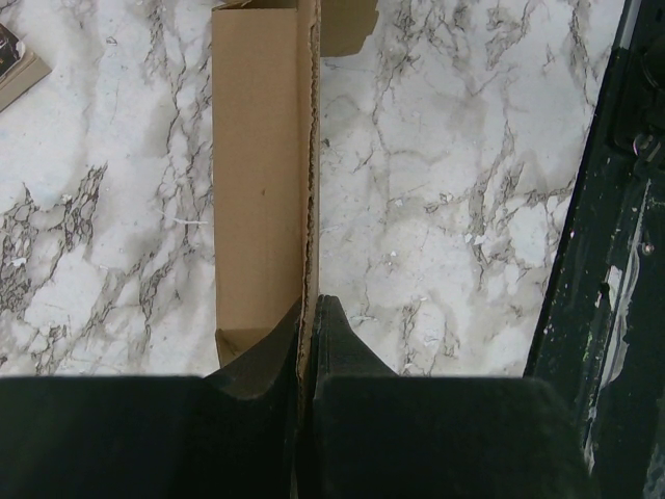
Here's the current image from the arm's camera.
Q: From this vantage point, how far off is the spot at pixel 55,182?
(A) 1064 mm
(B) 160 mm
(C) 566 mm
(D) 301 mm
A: D
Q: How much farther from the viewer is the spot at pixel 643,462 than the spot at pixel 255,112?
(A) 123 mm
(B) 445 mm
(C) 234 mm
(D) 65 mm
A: A
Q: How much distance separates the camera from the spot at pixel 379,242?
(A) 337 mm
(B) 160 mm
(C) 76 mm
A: A
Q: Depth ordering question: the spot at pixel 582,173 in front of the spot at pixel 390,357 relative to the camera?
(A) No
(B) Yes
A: A
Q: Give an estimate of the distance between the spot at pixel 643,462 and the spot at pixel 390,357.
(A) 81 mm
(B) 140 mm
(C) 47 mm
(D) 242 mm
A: D
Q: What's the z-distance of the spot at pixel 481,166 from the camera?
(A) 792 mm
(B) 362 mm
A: B
